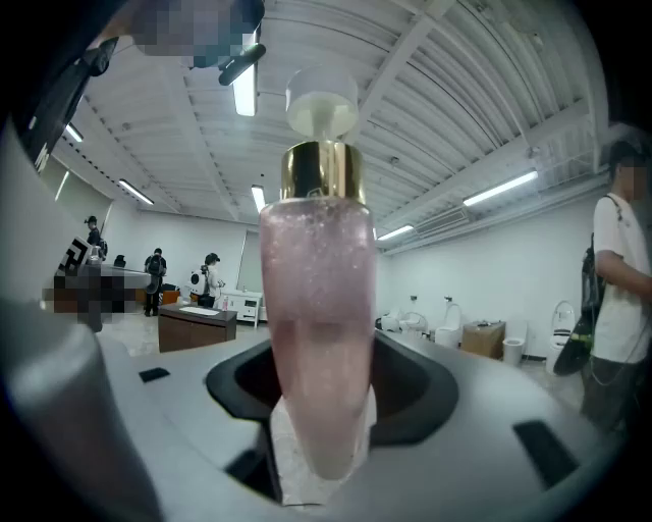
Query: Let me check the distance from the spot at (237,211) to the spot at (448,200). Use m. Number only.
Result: 4.89
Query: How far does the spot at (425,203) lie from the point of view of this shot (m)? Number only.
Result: 2.34
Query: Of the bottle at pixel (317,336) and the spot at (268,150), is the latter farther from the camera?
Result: Yes.
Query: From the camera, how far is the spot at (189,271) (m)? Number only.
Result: 3.39
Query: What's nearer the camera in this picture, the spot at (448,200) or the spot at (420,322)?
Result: spot at (448,200)
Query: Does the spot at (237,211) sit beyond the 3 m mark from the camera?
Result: Yes.
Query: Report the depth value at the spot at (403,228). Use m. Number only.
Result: 3.17
